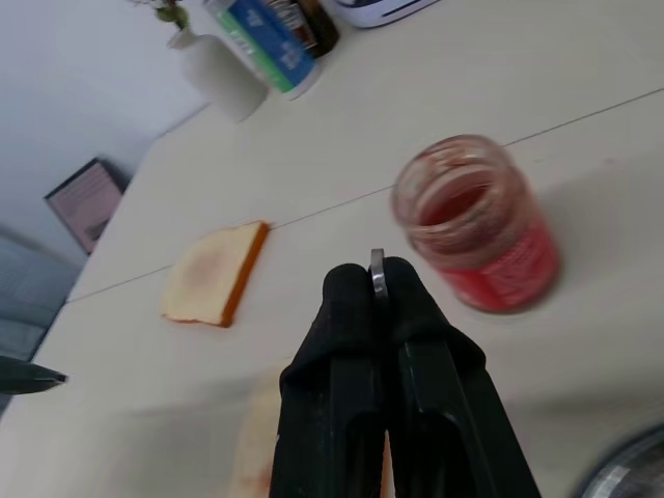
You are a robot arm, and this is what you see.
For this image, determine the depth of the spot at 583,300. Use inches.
about 7.9 inches

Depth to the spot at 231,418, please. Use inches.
about 12.1 inches

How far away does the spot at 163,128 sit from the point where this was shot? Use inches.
about 35.5 inches

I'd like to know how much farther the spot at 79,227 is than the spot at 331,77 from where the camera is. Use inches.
about 28.4 inches

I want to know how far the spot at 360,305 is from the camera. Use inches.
about 3.0 inches

